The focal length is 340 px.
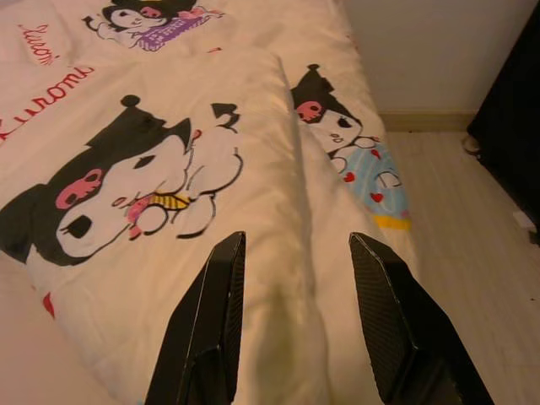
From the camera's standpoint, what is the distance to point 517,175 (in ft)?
2.828

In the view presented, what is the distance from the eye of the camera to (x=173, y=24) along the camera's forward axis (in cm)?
63.5

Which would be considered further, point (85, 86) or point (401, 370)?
point (85, 86)

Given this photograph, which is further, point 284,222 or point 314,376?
point 284,222

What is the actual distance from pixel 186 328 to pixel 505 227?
97.7cm

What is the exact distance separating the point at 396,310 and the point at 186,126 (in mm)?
266

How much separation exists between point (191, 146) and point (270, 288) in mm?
146

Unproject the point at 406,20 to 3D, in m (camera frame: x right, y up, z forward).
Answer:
(0.325, 0.429, 0.826)

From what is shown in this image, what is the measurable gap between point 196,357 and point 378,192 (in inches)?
11.42

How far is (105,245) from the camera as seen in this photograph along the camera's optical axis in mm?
241

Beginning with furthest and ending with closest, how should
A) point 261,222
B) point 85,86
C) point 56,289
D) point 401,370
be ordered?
point 85,86, point 56,289, point 261,222, point 401,370

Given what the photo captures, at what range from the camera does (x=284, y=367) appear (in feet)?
0.516

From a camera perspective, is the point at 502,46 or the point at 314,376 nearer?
the point at 314,376

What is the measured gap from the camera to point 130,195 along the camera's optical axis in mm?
262

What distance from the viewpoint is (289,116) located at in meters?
0.304

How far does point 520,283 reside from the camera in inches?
30.38

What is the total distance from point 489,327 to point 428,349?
2.670ft

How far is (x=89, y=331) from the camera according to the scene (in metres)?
0.230

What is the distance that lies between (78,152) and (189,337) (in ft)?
1.037

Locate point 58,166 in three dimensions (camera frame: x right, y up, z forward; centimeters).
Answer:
(-19.9, 2.9, 31.7)

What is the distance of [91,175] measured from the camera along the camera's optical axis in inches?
11.64

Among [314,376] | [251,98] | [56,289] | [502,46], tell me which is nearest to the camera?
[314,376]

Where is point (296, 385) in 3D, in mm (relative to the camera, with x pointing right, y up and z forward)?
(11, -84, 153)
